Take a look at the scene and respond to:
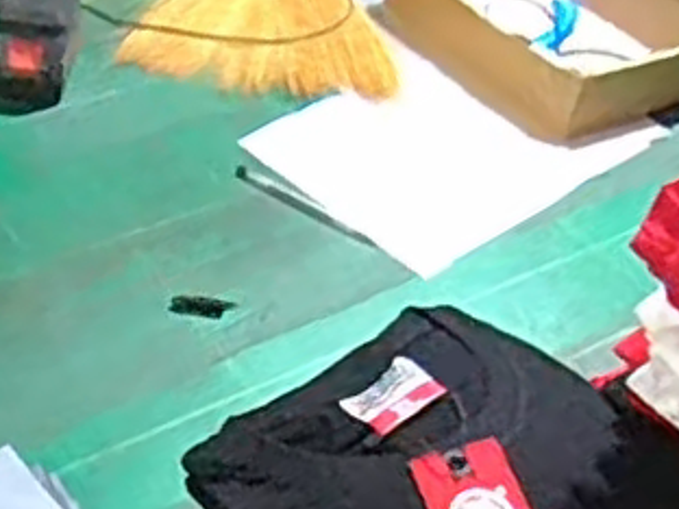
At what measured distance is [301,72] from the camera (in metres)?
1.138

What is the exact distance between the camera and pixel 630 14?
127.6 cm

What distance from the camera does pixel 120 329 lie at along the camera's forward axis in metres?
0.872

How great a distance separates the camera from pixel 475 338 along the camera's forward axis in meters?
0.757

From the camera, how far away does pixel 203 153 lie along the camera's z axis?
1.053 metres

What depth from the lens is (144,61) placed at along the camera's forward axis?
1150 millimetres

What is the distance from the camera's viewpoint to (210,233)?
0.959 m

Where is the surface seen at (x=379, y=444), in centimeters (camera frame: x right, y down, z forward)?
(2.0, 10.2, 66.7)

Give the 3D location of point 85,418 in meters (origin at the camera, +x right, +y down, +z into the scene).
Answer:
(-0.174, 0.114, 0.822)

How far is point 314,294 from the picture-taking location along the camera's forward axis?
93.9 centimetres

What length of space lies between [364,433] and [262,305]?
10.15 inches

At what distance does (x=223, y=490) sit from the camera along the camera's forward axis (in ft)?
2.150

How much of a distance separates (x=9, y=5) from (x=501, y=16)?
1.572ft

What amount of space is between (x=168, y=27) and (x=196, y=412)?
476 mm

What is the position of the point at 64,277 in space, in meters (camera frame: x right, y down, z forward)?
(-0.208, 0.018, 0.901)

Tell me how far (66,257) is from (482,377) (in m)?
0.360

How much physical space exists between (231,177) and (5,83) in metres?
0.222

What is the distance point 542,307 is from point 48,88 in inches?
17.79
